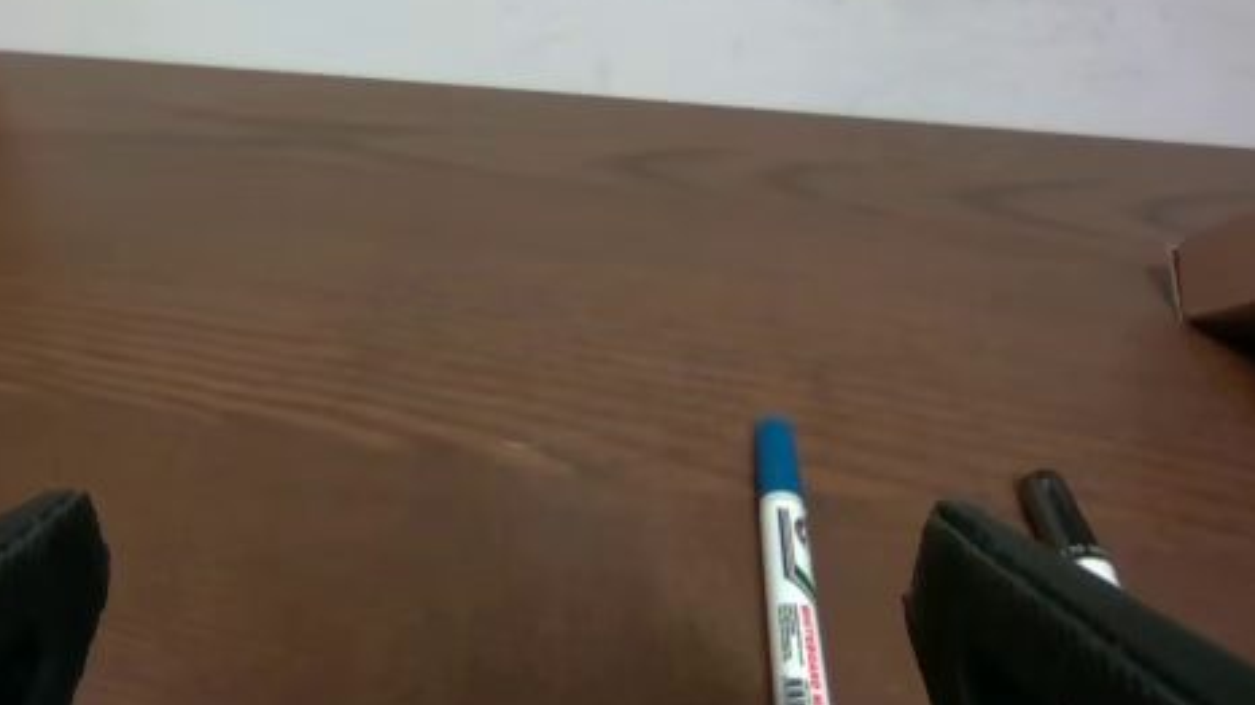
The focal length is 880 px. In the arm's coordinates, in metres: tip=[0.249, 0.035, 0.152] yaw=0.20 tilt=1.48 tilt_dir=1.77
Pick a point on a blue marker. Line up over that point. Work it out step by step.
Blue marker: pixel (793, 574)
Where the gripper would land: below the picture
Gap right in the picture ~ 0.092 m
Gap up in the picture ~ 0.110 m
Picture right, in the arm's axes = (cos(yaw), sin(yaw)) = (cos(0.20), sin(0.20)) = (0.980, 0.199)
Picture up, in the arm's axes = (-sin(yaw), cos(yaw)) = (-0.199, 0.980)
Move = gap right * picture right + gap up * picture up = 0.092 * (0.980, 0.199) + 0.110 * (-0.199, 0.980) = (0.068, 0.126) m
Goal = tip + move = (0.249, 0.035) + (0.068, 0.126) = (0.317, 0.161) m
Distance to move = sqrt(0.068**2 + 0.126**2) = 0.143 m
Lined up already (within 0.02 m)? 0.143 >= 0.02, so no
